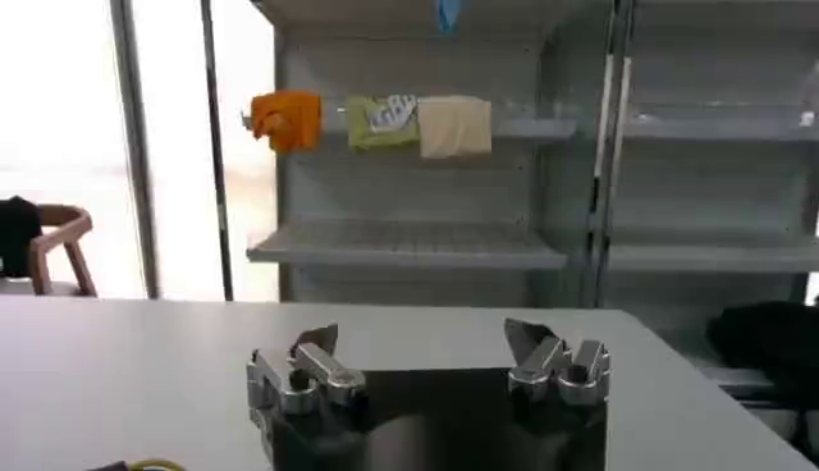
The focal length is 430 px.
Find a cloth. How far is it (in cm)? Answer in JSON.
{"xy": [286, 111], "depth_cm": 110.3}
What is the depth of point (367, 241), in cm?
129.0
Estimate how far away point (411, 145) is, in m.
1.125
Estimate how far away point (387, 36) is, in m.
1.428
